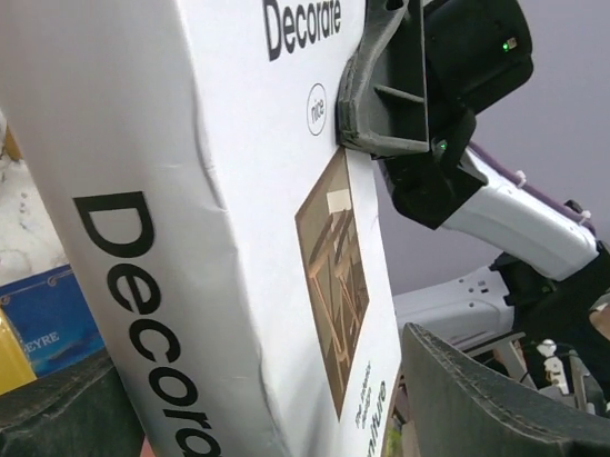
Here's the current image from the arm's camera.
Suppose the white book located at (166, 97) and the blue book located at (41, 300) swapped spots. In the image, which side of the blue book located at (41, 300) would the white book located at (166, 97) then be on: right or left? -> left
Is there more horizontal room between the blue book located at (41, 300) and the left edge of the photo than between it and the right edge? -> no
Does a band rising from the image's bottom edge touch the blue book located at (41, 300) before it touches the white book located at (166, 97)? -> yes
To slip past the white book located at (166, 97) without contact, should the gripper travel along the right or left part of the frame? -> right
